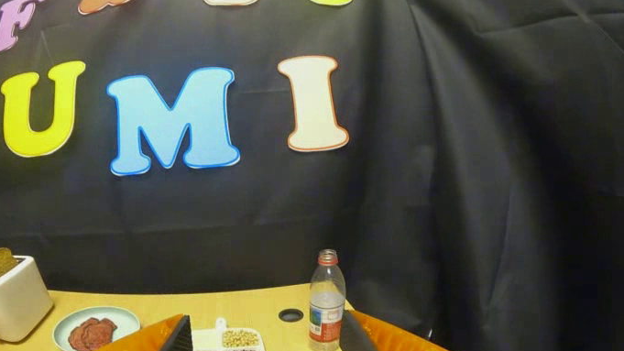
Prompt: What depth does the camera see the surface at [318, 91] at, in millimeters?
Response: 787 millimeters.

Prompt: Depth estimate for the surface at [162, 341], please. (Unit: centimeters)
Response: 10 centimeters.

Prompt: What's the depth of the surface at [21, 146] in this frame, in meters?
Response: 0.56 meters.

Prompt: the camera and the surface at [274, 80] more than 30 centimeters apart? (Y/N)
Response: Y.

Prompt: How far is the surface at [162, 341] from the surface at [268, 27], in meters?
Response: 0.90 meters.

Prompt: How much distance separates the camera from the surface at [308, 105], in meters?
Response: 0.78 meters.

